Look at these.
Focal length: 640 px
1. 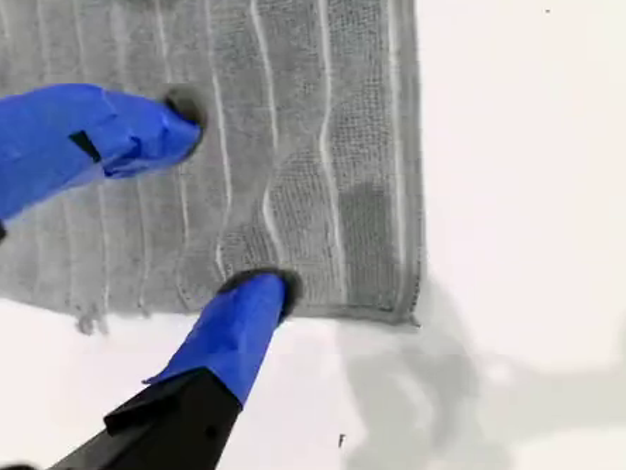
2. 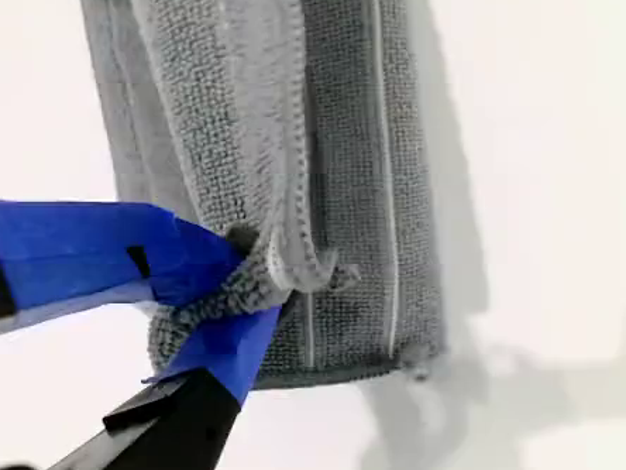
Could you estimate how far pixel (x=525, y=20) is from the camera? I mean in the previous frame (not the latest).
Roughly 18.2 cm.
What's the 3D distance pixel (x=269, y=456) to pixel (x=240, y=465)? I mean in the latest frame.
Roughly 1.2 cm.
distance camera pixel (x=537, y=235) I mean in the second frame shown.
Roughly 19.1 cm.
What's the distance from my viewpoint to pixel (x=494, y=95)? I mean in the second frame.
Roughly 18.5 cm.
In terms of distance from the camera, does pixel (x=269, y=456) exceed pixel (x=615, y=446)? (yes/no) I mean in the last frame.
Yes.
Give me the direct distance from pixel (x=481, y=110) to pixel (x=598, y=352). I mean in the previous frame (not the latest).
Roughly 7.8 cm.
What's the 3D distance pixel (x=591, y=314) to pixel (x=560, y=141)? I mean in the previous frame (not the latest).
Roughly 5.0 cm.
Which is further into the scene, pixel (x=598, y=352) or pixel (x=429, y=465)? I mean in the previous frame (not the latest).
Pixel (x=429, y=465).
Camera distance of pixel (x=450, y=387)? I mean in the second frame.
Roughly 21.0 cm.
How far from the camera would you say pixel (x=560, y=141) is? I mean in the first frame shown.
Roughly 18.1 cm.
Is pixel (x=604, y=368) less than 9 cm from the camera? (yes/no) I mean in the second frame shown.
No.
